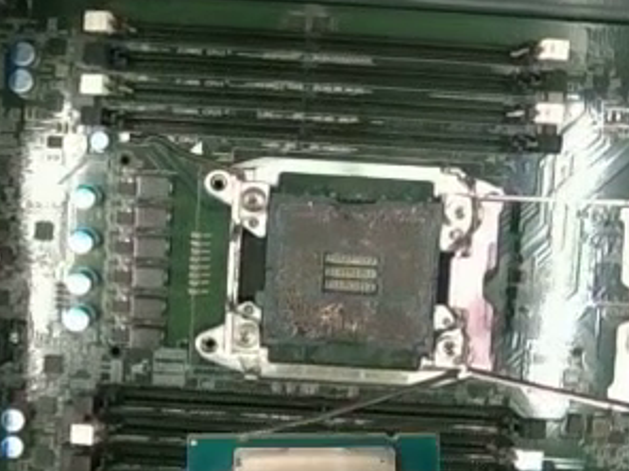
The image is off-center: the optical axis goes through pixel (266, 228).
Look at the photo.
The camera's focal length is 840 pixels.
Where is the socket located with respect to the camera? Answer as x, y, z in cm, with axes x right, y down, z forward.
(2.7, 1.4, 29.0)
